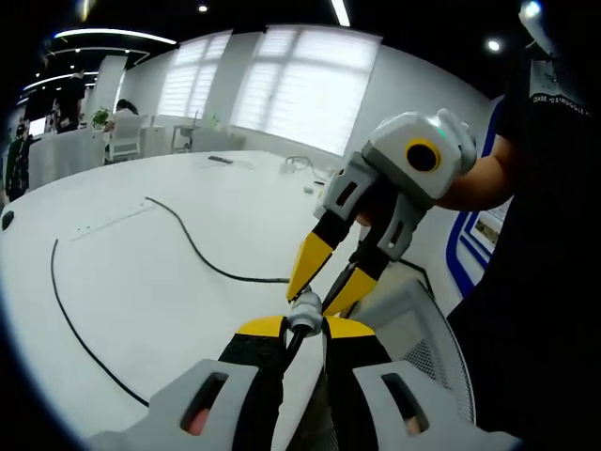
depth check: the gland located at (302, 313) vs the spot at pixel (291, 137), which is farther spot at pixel (291, 137)
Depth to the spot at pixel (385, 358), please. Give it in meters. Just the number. 0.063
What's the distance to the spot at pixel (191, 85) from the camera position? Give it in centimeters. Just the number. 266.2
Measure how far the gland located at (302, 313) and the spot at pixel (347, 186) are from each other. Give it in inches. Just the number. 4.1
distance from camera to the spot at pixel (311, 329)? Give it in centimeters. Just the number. 10.5
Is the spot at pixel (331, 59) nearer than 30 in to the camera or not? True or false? false
